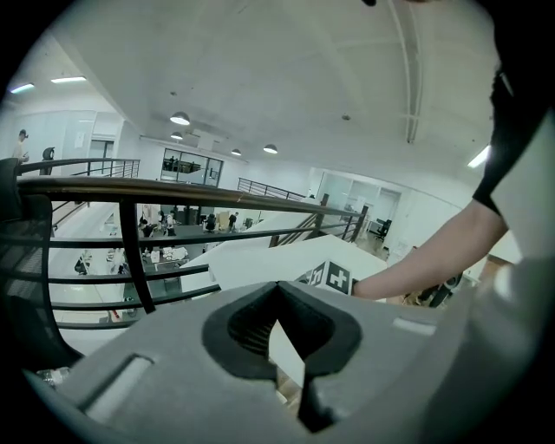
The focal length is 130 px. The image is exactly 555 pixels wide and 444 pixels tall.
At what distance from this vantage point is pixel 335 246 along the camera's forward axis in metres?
1.035

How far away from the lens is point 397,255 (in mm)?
2973

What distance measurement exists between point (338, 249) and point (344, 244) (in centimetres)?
19.8

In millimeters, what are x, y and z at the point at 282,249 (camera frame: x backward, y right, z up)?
(-778, 29, -175)

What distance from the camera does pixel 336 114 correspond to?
301.2 cm

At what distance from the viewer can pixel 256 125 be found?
471.0cm

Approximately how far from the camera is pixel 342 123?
10.951 feet

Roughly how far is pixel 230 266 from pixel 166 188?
0.391 meters

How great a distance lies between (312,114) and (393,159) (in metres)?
2.844

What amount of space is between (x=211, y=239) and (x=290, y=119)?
4.998 metres

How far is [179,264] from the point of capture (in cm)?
384.1

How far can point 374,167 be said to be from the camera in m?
3.469

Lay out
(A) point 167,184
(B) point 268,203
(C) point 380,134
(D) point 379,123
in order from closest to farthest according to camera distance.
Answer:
(A) point 167,184 < (B) point 268,203 < (D) point 379,123 < (C) point 380,134

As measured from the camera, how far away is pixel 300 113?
3.436 m

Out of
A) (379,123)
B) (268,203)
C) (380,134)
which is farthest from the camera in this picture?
(380,134)

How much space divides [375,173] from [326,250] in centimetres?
414.1

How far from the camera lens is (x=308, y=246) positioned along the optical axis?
906mm

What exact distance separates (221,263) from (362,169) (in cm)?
484.8

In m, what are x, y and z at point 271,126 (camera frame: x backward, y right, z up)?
(-4.589, -0.227, 3.790)

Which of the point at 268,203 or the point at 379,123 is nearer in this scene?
the point at 268,203

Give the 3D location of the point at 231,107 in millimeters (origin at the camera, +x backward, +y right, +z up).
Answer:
(-3577, -1580, 3911)

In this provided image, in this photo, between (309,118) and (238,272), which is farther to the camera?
(309,118)

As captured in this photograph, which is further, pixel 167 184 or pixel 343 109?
pixel 343 109
